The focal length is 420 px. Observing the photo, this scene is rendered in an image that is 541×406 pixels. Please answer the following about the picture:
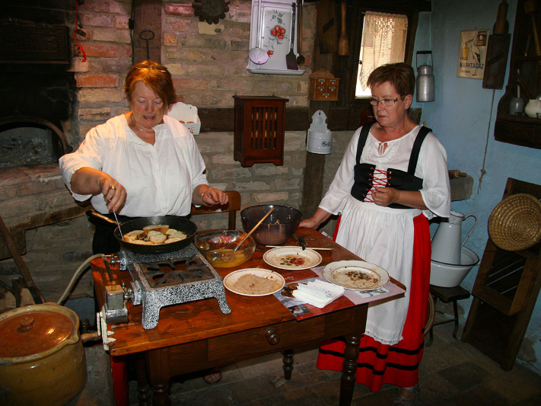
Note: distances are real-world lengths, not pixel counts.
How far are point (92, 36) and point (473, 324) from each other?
3.60m

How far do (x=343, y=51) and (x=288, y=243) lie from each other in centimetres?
191

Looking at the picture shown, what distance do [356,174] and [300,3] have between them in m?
1.60

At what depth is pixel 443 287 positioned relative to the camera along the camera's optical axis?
3.43 meters

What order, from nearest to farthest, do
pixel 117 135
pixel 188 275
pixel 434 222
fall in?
pixel 188 275, pixel 117 135, pixel 434 222

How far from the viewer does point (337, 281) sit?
1938 mm

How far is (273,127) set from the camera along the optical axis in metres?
3.47

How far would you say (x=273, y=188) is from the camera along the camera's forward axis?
12.7ft

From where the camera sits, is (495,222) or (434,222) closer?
(495,222)

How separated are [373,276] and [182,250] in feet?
2.98

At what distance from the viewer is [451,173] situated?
345cm

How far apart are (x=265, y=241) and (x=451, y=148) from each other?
227 cm

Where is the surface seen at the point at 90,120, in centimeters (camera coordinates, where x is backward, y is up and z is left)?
(-307, 60, 130)

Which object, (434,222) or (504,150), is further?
(434,222)

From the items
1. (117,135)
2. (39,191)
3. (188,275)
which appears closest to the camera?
(188,275)

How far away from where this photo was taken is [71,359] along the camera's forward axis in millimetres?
1728

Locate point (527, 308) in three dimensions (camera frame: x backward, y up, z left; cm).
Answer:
(-297, -74, -180)

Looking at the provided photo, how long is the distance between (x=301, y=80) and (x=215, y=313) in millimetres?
2515

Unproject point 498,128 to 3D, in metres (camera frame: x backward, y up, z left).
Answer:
(-3.17, 0.56, -1.70)

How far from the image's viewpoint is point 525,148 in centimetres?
304

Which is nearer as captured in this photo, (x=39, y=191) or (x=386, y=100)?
(x=386, y=100)

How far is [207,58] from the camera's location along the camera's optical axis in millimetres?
3259

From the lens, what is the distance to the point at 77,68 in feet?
9.65
